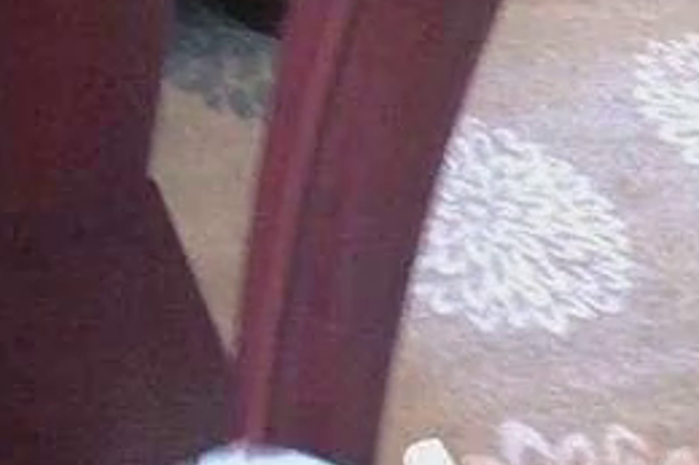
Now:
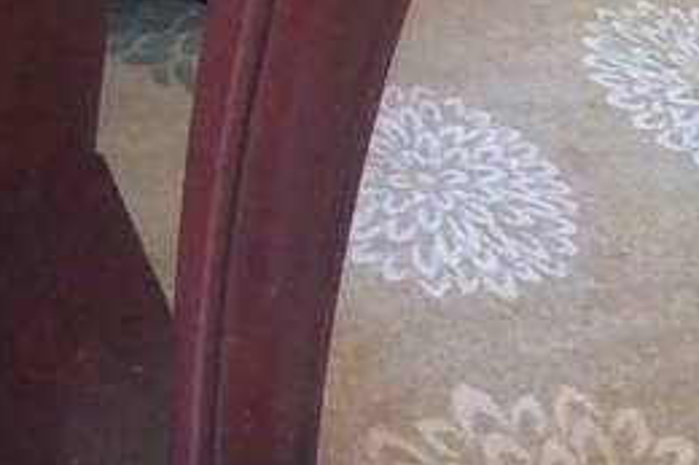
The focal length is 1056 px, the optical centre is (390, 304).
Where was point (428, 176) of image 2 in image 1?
[478, 207]
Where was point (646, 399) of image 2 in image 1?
[698, 439]
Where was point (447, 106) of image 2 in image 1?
[497, 136]
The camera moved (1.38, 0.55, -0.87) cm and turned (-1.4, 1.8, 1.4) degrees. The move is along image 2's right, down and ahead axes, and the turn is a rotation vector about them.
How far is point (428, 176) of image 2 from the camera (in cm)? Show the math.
In image 1: (478, 207)
Lens distortion: small
With the camera's turn undone = (478, 207) rotated by (1.4, -1.8, -1.4) degrees = (442, 179)
Shift in x = 442 - 428 = 14 px
Pixels from centre = 442 - 390 = 52 px
Depth = (focal length * move right - pixels from centre * move ahead) / shift = (1056 * 1.38 - 52 * (-0.87)) / 14 = (1457.28 - (-45.24)) / 14 = 1502.52 / 14 = 107.3 cm
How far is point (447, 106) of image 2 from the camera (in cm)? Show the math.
In image 1: (497, 136)
Lens distortion: small
With the camera's turn undone = (497, 136) rotated by (1.4, -1.8, -1.4) degrees = (460, 108)
Shift in x = 460 - 447 = 13 px
Pixels from centre = 460 - 390 = 70 px
Depth = (focal length * move right - pixels from centre * move ahead) / shift = (1056 * 1.38 - 70 * (-0.87)) / 13 = (1457.28 - (-60.9)) / 13 = 1518.18 / 13 = 116.8 cm
